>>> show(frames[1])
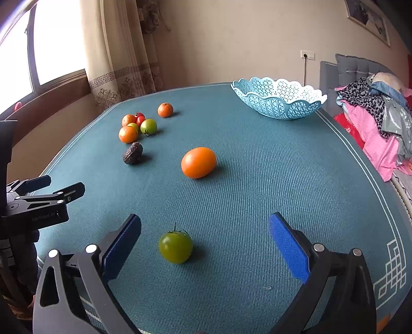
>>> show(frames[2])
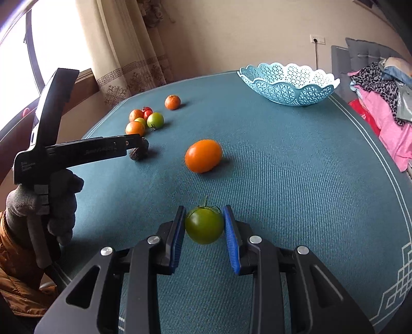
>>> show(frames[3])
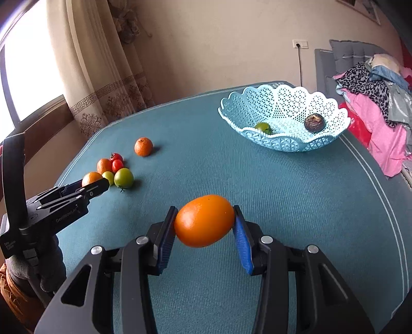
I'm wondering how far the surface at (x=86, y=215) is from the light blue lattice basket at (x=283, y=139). 33.3 cm
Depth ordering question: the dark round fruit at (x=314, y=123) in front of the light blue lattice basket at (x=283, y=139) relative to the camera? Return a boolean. False
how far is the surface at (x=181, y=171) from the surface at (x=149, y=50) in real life 148.7 cm
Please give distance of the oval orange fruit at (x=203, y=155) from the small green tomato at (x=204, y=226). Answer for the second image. 8.7 cm
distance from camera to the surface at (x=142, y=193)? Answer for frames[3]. 23.2 cm
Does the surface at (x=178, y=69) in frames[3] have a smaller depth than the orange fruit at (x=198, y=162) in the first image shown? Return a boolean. False
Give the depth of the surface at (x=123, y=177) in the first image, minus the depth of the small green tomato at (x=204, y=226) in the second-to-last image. 11.9 cm
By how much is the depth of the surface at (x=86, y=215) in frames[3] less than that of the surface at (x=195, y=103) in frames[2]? 13.3 cm
